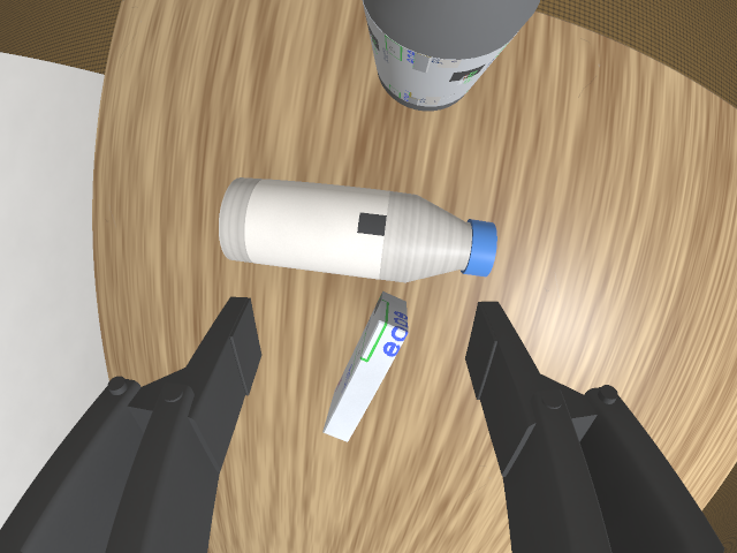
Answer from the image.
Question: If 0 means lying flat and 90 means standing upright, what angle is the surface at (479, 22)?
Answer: Around 64°.

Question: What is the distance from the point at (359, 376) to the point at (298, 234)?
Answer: Around 8.0 centimeters.

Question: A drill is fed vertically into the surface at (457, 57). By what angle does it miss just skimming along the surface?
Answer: Around 0°.

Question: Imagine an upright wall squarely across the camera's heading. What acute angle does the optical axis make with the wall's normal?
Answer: Around 74°.

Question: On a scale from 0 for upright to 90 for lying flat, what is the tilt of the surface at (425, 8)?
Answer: Around 26°.

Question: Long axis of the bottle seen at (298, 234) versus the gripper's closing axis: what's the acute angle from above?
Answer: Around 5°.

